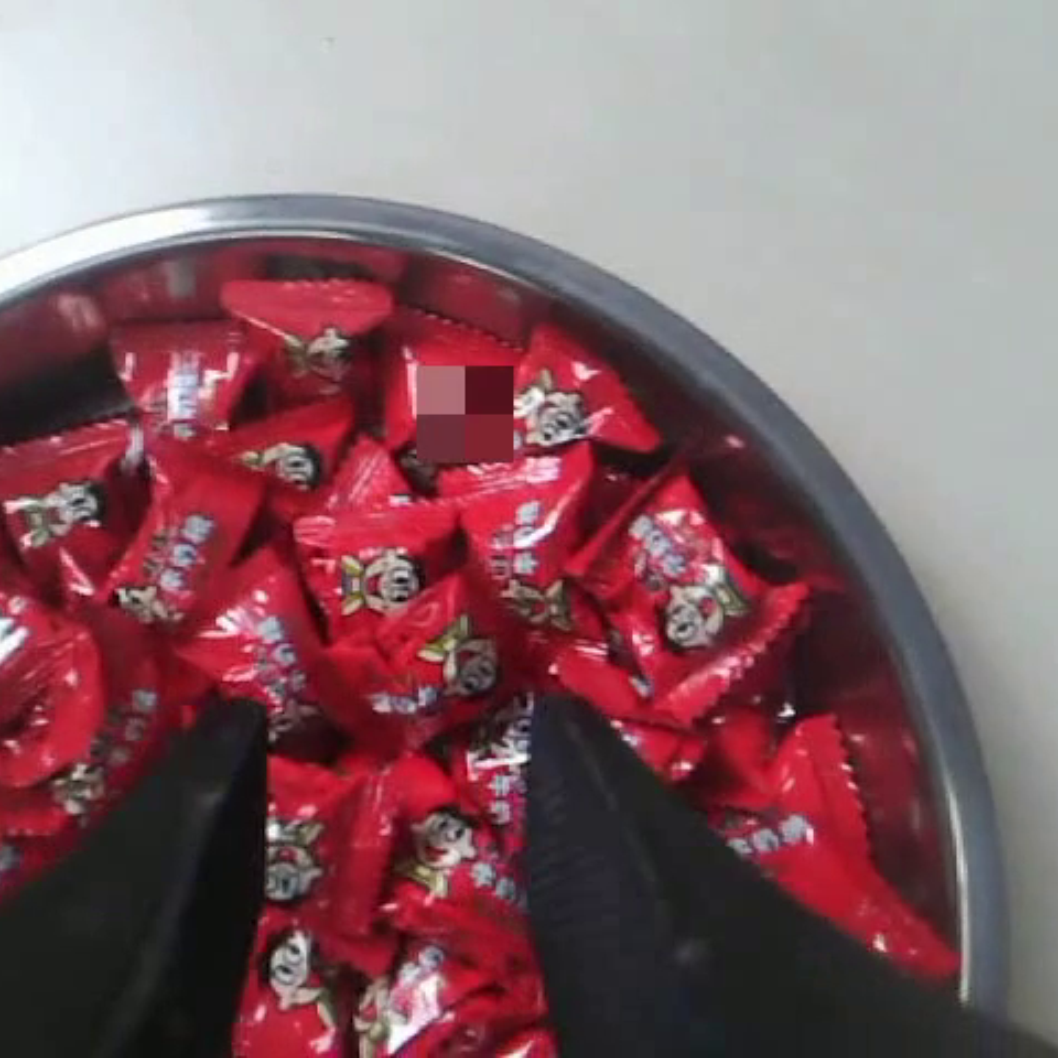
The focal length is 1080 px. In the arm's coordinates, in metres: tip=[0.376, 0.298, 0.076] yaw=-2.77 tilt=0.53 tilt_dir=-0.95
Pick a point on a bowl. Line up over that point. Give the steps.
Bowl: at (871, 660)
Going straight down, the gripper lands at: (448, 731)
Error right in the image ≈ 0.067 m
Error up in the image ≈ 0.013 m
Image right, in the arm's axes = (cos(yaw), sin(yaw)) = (cos(-2.77), sin(-2.77)) = (-0.932, -0.363)
Image up, in the arm's axes = (-sin(yaw), cos(yaw)) = (0.363, -0.932)
Move = error right × image right + error up × image up = 0.067 × (-0.932, -0.363) + 0.013 × (0.363, -0.932) = (-0.058, -0.036) m
Goal = tip + move = (0.376, 0.298) + (-0.058, -0.036) = (0.318, 0.262) m
Distance to move = √((-0.058)² + (-0.036)²) = 0.068 m
Lined up already (within 0.02 m)? 0.068 ≥ 0.02, so no
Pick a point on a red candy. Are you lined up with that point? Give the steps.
Red candy: at (184, 373)
Going straight down, the gripper lands at: (448, 731)
Error right in the image ≈ -0.053 m
Error up in the image ≈ 0.066 m
Image right, in the arm's axes = (cos(yaw), sin(yaw)) = (cos(-2.77), sin(-2.77)) = (-0.932, -0.363)
Image up, in the arm's axes = (-sin(yaw), cos(yaw)) = (0.363, -0.932)
Move = error right × image right + error up × image up = -0.053 × (-0.932, -0.363) + 0.066 × (0.363, -0.932) = (0.073, -0.042) m
Goal = tip + move = (0.376, 0.298) + (0.073, -0.042) = (0.449, 0.256) m
Distance to move = √(0.073² + (-0.042)²) = 0.084 m
Lined up (within 0.02 m)? 0.084 ≥ 0.02, so no
